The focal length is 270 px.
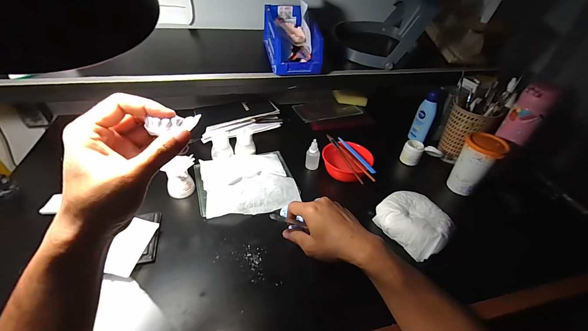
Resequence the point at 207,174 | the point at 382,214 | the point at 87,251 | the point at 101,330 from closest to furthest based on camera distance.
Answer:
1. the point at 87,251
2. the point at 101,330
3. the point at 382,214
4. the point at 207,174

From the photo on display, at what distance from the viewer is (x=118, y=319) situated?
1.127 feet

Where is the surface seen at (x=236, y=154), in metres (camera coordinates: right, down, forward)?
(-0.137, -0.026, 0.638)

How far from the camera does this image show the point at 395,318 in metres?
0.350

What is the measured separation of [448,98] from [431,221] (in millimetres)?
367

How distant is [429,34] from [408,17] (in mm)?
251

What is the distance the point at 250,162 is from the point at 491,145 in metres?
0.509

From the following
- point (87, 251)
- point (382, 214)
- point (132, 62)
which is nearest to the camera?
point (87, 251)

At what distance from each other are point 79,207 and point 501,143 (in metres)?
0.666

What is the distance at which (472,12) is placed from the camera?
69.6cm

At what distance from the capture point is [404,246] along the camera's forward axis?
18.43 inches

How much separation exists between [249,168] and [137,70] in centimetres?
37.2

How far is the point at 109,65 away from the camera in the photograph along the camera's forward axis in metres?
0.603

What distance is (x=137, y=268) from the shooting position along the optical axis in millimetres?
411

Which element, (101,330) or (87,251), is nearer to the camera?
(87,251)

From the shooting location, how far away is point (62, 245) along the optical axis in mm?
210

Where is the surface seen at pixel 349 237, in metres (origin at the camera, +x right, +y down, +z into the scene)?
(0.074, 0.096, 0.357)

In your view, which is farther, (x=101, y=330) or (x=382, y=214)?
(x=382, y=214)

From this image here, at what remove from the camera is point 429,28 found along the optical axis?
0.772 meters

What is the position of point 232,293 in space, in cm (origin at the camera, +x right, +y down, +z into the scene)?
(-9.2, 19.2, 39.9)

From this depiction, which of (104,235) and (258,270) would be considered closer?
(104,235)

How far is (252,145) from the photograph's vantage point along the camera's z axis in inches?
25.19

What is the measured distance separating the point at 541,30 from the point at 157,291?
127.0 centimetres
